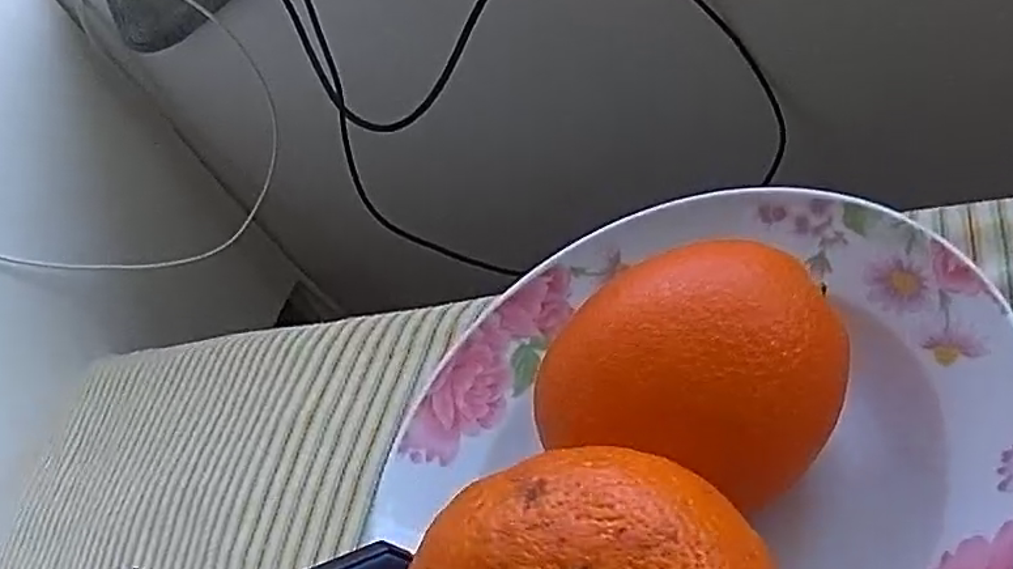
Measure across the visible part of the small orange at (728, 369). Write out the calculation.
Real span ≈ 6.4 cm
Endpoints: (572, 318), (841, 406)
Span in pixels = √((841 - 572)² + (406 - 318)²) = 283 px
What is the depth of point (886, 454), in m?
0.189
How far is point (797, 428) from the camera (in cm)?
16.7
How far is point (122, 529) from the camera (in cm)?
34.7
